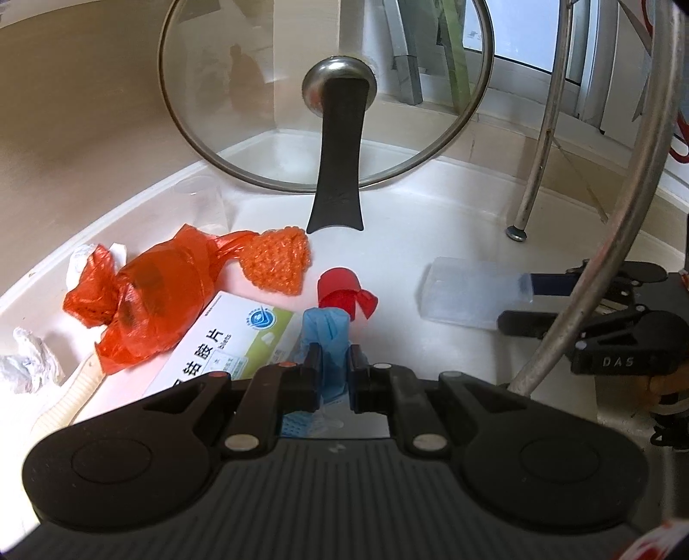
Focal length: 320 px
Which is at less depth: the crumpled blue glove at (325, 328) or the white counter at (431, 224)? crumpled blue glove
How much distance lies between the orange plastic bag at (147, 297) and the white medicine box at (228, 340), point to point, in m? 0.057
I need to know which is nearer the camera, the white medicine box at (228, 340) or the red cap at (340, 289). white medicine box
How far back is the spot at (197, 251) relative to the orange plastic bag at (147, 297), as seen by the camera, in m? 0.053
What is the distance between the camera and the spot at (424, 57), in m? 0.338
